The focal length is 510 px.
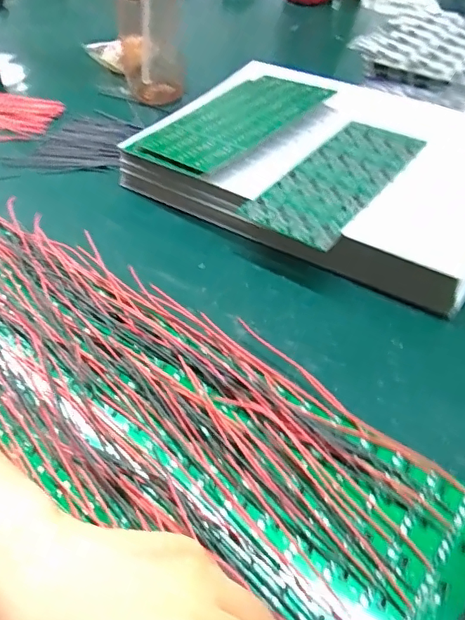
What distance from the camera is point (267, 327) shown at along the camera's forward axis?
37.4 centimetres

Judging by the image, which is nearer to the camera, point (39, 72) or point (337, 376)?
point (337, 376)

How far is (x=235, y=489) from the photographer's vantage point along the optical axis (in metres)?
0.285

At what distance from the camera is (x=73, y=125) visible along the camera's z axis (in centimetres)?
58.2

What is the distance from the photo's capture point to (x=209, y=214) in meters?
0.461

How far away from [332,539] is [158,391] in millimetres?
135

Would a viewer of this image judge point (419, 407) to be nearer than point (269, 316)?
Yes

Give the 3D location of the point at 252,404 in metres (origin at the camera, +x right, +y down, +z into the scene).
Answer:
(0.012, 0.059, 0.316)

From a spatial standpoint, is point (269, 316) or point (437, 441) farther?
point (269, 316)

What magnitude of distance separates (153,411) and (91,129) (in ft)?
1.273

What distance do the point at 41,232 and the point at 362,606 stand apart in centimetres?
35.6

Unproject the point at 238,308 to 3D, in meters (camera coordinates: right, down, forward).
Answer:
(0.005, -0.001, 0.395)

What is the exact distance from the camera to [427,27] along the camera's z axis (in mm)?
677

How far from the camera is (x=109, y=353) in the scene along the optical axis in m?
0.350

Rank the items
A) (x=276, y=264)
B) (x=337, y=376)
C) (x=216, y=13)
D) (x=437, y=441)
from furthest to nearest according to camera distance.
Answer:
(x=216, y=13), (x=276, y=264), (x=337, y=376), (x=437, y=441)

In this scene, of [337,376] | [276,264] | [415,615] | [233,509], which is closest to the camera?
[415,615]

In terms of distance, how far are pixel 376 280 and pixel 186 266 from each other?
0.495 feet

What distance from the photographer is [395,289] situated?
389 millimetres

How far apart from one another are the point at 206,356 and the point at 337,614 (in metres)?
0.167

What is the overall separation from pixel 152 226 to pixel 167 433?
21.4cm

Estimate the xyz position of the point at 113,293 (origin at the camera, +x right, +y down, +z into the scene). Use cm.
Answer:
(-9.1, -1.2, 38.5)

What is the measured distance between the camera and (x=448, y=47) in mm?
648

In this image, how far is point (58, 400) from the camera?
32.7 centimetres
